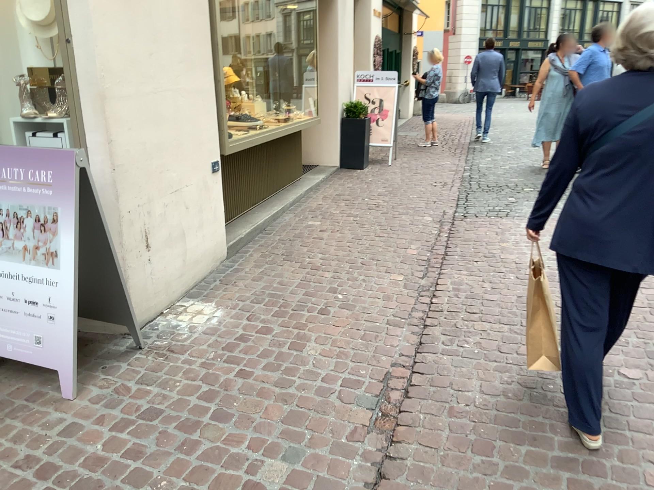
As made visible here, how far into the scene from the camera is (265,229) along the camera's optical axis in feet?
16.0

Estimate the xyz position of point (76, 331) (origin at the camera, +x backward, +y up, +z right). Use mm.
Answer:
(-2848, -454, -1285)

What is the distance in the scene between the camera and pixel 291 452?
214cm

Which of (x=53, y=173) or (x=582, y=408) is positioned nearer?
(x=582, y=408)

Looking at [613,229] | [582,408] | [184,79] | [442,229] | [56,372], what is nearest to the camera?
[613,229]

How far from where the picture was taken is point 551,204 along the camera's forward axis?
82.1 inches

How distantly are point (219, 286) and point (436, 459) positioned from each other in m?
2.03

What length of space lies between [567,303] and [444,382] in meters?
0.76

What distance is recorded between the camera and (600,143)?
1.86 metres

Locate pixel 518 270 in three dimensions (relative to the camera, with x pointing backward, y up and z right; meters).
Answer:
(-3.85, -0.18, 1.40)

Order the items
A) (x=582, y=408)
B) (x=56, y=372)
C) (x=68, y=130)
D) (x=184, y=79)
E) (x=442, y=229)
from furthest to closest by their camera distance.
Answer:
(x=442, y=229)
(x=184, y=79)
(x=68, y=130)
(x=56, y=372)
(x=582, y=408)

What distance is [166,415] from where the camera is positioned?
2.34 meters

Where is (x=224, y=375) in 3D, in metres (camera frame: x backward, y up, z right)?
(-2.65, -0.63, -0.47)

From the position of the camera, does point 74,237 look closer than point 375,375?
Yes

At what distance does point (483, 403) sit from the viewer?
7.82 ft

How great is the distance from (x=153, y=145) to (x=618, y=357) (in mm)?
2700

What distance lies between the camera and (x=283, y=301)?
3449 millimetres

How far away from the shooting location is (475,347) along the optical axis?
2.86 meters

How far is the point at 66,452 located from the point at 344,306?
177cm

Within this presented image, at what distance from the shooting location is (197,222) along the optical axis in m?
3.64

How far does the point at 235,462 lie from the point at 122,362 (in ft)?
3.19

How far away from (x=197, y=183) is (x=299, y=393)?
170 cm

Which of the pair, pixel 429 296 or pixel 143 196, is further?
pixel 429 296
